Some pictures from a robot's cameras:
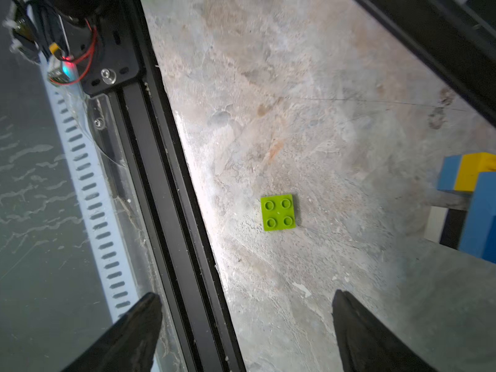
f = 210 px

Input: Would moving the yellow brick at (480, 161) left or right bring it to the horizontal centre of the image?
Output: Left
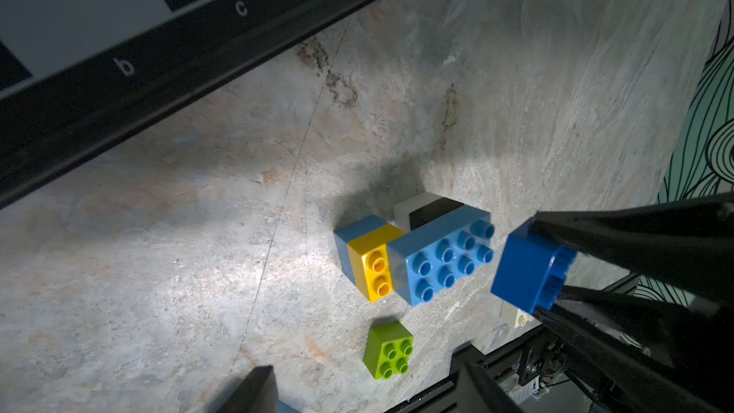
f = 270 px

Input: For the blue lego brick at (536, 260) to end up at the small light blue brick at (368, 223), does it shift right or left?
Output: Left
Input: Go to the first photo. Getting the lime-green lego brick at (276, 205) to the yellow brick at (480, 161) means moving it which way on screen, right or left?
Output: Right
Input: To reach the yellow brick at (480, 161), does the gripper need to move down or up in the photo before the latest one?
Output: Up
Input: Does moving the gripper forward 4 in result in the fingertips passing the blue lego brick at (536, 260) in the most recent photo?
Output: Yes
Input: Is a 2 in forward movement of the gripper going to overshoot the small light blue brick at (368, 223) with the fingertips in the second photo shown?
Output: No
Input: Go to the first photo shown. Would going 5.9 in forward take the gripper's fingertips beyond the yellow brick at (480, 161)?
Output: Yes
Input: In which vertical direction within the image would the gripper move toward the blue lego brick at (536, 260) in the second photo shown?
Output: Up
